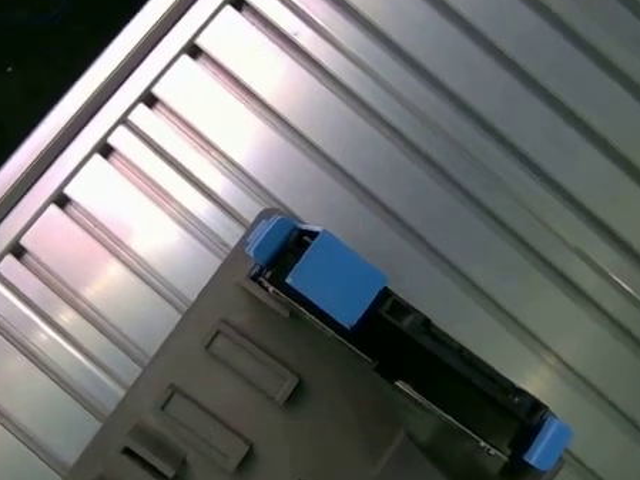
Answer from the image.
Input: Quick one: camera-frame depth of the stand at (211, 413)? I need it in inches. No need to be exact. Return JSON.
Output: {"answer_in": 12}
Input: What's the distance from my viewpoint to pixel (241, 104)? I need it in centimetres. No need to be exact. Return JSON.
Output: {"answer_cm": 34}
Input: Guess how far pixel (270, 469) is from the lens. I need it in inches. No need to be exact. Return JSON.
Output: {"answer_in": 12}
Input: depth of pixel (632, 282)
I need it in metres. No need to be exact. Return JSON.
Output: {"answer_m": 0.35}
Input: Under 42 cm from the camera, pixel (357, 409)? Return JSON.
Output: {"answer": true}
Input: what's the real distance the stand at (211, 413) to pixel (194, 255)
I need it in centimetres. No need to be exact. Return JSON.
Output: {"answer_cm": 9}
